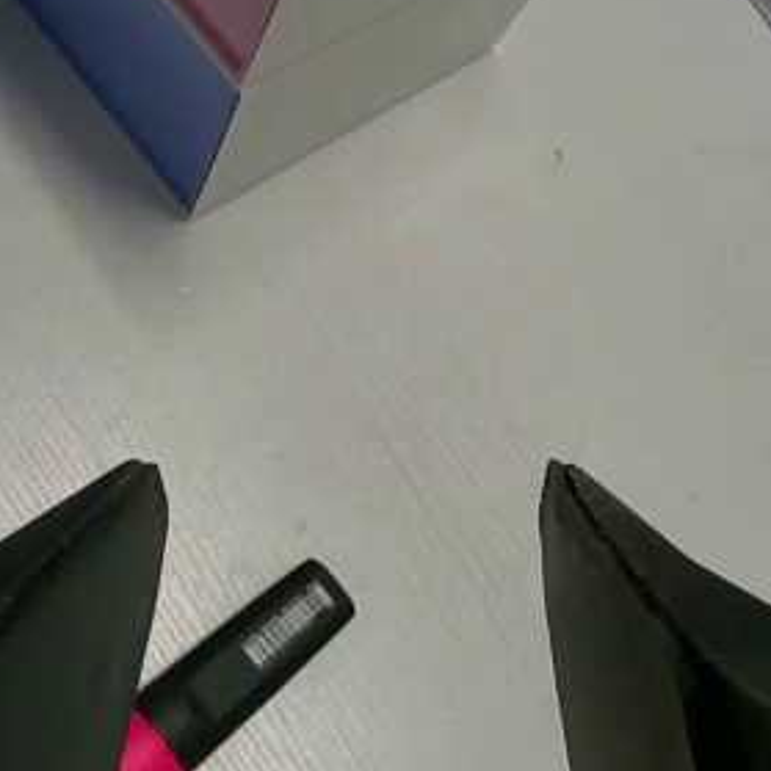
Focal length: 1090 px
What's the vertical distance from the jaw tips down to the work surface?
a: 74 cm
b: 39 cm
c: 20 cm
c
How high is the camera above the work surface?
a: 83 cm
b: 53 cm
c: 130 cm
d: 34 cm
d
